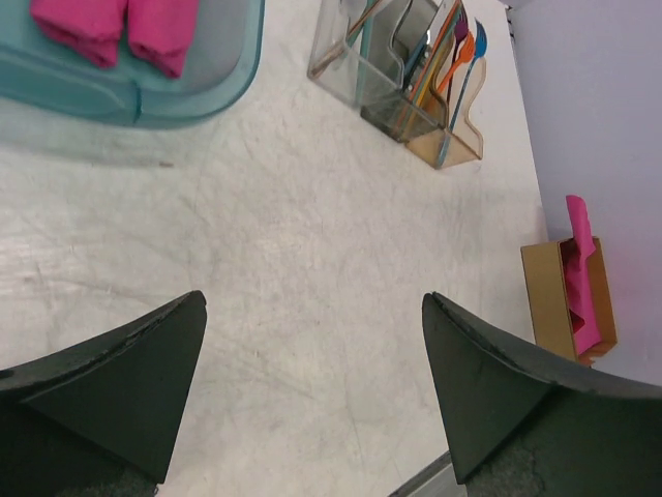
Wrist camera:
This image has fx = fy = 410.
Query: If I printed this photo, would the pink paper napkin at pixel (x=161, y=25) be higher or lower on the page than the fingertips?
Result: Higher
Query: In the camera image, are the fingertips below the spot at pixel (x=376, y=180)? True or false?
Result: True
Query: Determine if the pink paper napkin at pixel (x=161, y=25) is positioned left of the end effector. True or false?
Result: True
